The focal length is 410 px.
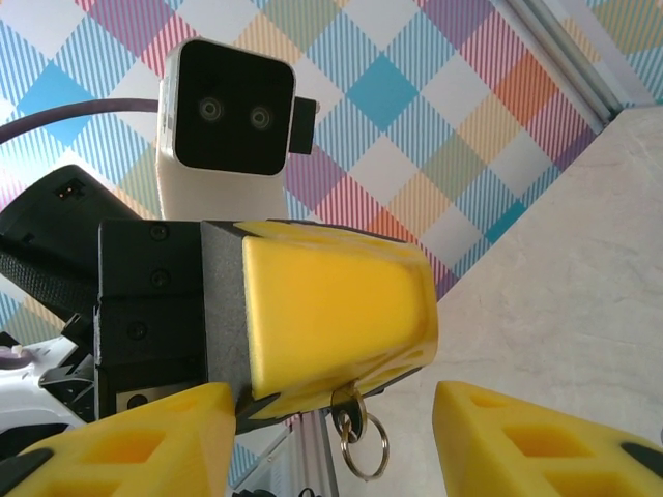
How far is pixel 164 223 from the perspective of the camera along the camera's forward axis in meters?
0.130

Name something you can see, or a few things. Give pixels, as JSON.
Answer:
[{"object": "small key ring", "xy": [365, 446]}]

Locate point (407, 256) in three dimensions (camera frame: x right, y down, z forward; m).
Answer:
(0.017, 0.001, 0.083)

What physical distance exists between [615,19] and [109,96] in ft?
2.398

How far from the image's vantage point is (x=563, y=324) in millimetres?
456

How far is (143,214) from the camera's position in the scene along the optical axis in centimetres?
65.4

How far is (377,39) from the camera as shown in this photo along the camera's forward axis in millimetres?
639

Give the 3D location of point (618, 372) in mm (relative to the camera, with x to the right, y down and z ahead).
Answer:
(270, 113, 373)

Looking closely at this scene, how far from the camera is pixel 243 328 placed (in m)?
0.088

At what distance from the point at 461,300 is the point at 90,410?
53.0 centimetres

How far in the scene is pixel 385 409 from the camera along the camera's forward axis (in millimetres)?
600

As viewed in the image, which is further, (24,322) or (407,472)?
(24,322)

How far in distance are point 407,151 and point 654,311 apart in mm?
417

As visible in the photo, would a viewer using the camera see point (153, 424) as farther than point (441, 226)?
No

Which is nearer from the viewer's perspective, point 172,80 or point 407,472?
point 172,80

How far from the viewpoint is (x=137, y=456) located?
0.073 m

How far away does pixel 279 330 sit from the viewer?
0.082 metres

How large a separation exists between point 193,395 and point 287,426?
2.553 feet
